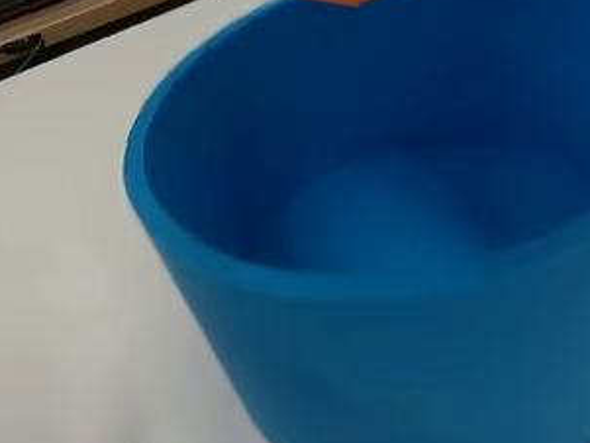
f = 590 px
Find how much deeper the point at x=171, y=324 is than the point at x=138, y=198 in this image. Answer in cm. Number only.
10.7
